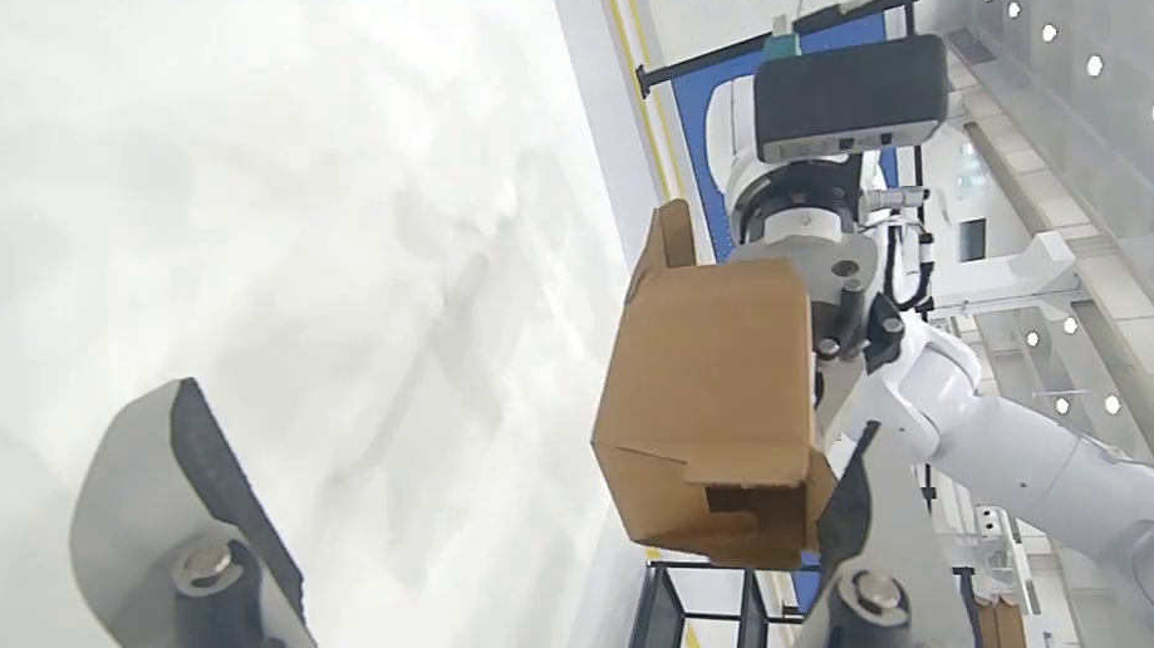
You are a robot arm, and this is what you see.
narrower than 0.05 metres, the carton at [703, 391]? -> No.
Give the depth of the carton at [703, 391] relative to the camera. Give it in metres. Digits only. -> 0.224
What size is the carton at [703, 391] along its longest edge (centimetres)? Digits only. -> 13.6
